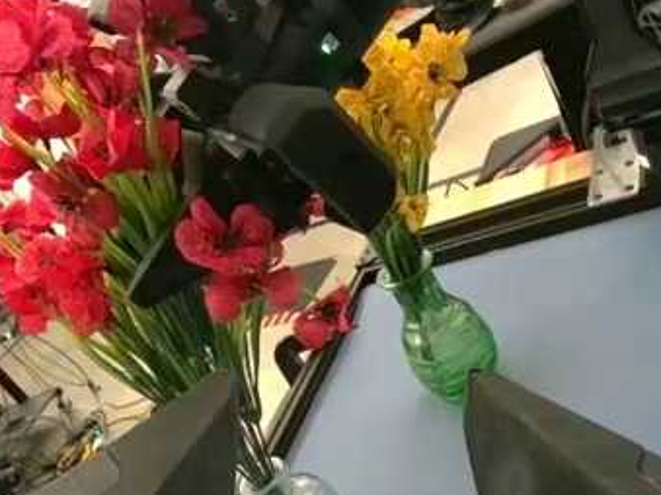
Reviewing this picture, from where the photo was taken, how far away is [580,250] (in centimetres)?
65.2

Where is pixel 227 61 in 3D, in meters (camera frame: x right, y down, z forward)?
(-0.042, -0.074, 0.254)

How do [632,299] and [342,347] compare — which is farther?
[342,347]

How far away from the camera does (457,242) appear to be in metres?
0.770

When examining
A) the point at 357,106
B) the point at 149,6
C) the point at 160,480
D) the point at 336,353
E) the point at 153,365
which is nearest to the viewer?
the point at 160,480

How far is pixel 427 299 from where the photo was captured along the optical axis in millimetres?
508

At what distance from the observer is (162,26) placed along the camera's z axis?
23.1 cm

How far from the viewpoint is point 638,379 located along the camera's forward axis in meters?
0.473

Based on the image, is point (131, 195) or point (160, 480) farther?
point (131, 195)

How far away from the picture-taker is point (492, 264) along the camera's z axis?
0.713 meters

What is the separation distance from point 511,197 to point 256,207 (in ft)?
1.976

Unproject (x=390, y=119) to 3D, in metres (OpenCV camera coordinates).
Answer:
(0.034, -0.073, 0.371)

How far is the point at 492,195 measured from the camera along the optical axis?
0.837 m

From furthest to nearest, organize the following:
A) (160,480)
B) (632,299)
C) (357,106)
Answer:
(632,299) → (357,106) → (160,480)

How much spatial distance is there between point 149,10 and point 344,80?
10.0cm

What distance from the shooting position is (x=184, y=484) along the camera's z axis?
0.069 metres

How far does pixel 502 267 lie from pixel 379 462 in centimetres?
27.1

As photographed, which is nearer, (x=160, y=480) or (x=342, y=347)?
(x=160, y=480)

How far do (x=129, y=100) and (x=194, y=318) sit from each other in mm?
99

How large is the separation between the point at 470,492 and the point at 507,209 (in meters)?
0.403

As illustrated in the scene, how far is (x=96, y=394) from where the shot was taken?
3.303 metres

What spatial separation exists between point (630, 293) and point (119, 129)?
48.1 cm

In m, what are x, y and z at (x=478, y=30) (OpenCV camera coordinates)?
(0.232, -0.342, 1.031)
